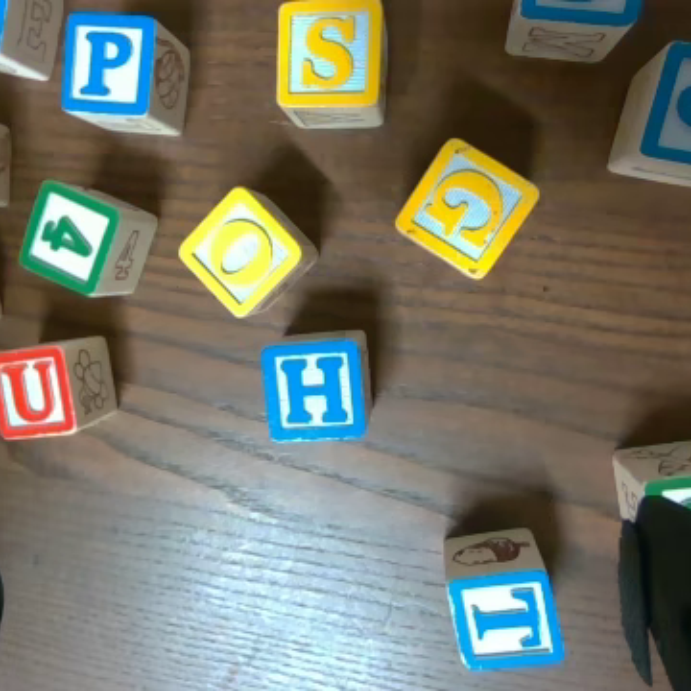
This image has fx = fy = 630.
lateral correction for the yellow cube located at x=473, y=200: Right
L/R offset to the block located at x=331, y=29: Right by 10 mm
depth of the block located at x=331, y=29: 178 mm
the yellow cube located at x=473, y=200 distance along gripper axis: 105 mm
